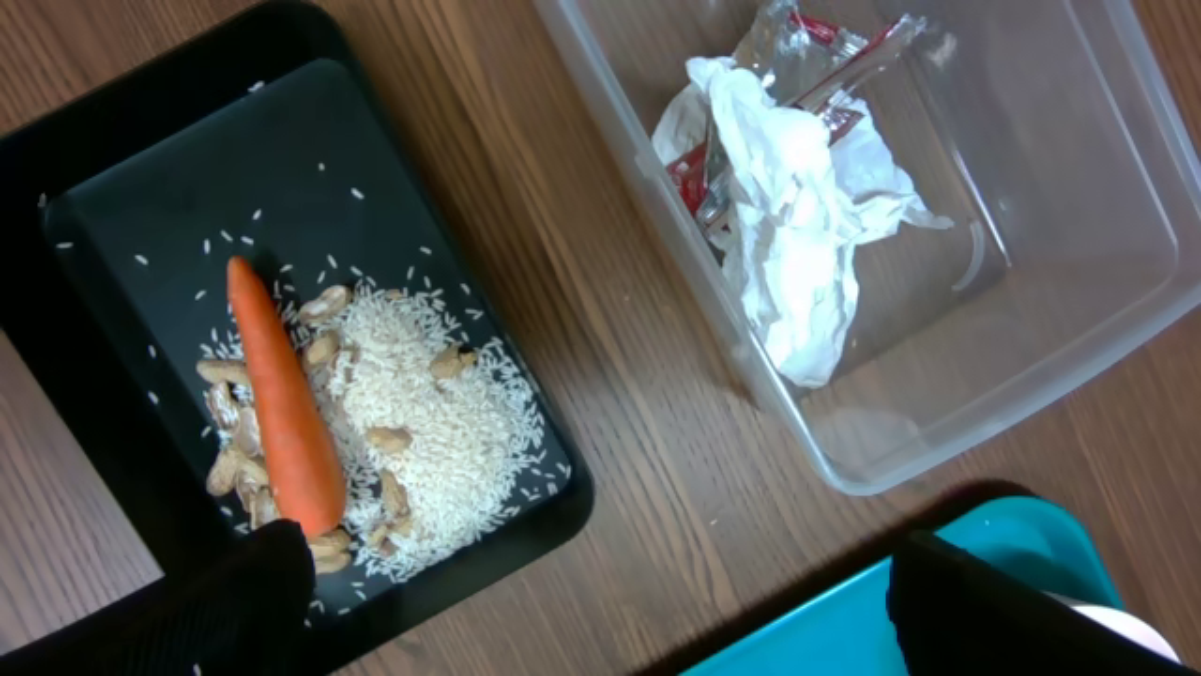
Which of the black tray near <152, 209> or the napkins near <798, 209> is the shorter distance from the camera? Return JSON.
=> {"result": "napkins"}
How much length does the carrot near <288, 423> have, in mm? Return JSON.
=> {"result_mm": 136}
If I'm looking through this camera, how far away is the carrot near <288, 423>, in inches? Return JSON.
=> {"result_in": 11.1}
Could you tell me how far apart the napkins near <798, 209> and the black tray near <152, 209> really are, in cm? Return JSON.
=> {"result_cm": 30.2}
